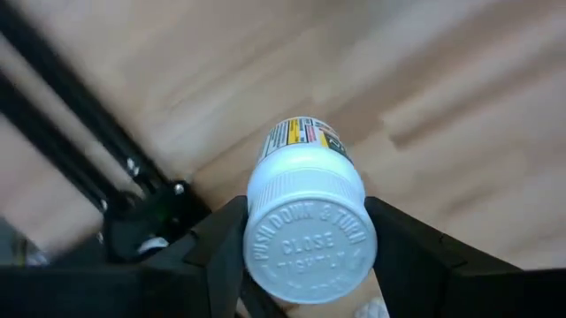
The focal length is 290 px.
[request] What's the as-the-crow-flies distance from point (354, 155) to point (462, 85)?
a: 82 millimeters
b: 130 millimeters
[reply] b: 130 millimeters
[request] Tell me the distance from the viewpoint to the white medicine bottle at (308, 231).
a: 91 millimeters
b: 147 millimeters
c: 237 millimeters
d: 383 millimeters
[reply] a: 91 millimeters
[request] Estimate the distance from the camera to point (371, 233).
a: 88 millimeters
b: 149 millimeters
[reply] a: 88 millimeters
[request] For this image, determine the depth of point (462, 85).
a: 1394 millimeters
b: 487 millimeters
c: 824 millimeters
d: 288 millimeters
[reply] d: 288 millimeters
[request] From the camera, how far is point (203, 44)?
a: 1238 millimeters
b: 265 millimeters
c: 443 millimeters
d: 740 millimeters
[reply] b: 265 millimeters
[request] Depth estimate for point (462, 152), please.
a: 315 millimeters
b: 149 millimeters
[reply] a: 315 millimeters
